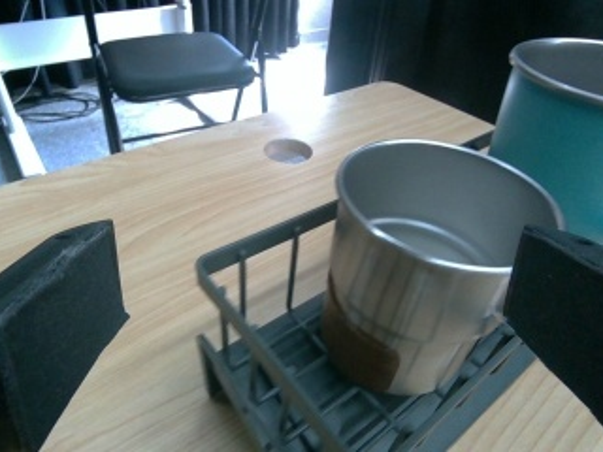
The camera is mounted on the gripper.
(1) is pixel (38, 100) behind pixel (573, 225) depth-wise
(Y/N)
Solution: Y
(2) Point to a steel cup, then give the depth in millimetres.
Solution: (430, 264), 121 mm
